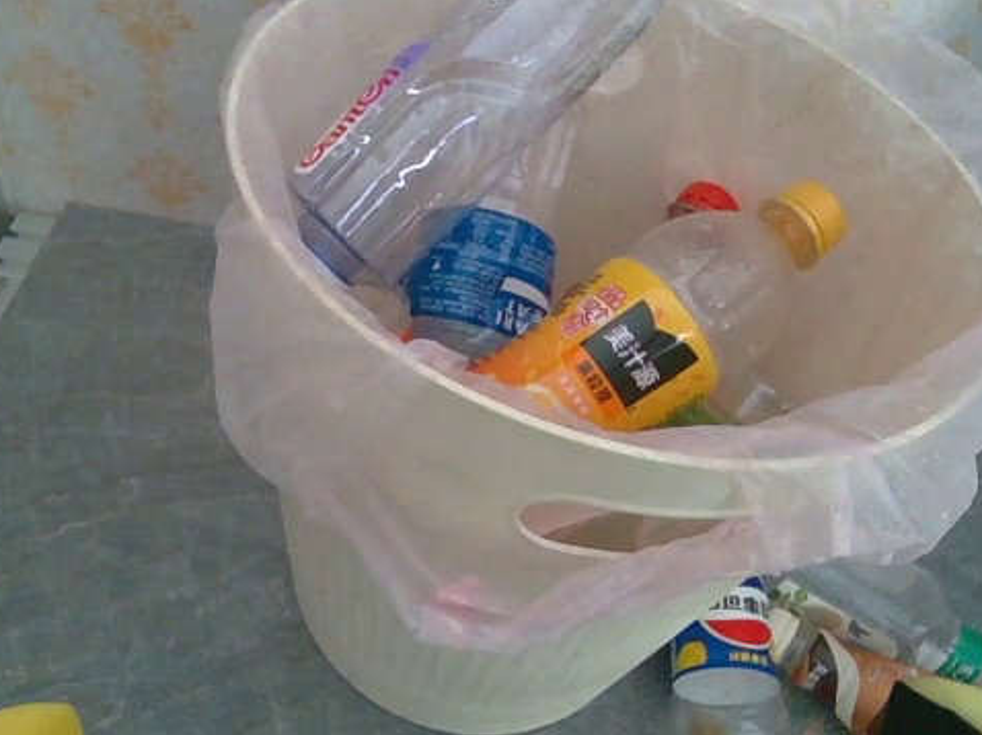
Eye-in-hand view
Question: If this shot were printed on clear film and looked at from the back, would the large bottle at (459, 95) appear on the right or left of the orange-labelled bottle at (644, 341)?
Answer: right

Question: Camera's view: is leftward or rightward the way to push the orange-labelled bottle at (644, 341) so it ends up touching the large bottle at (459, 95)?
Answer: leftward

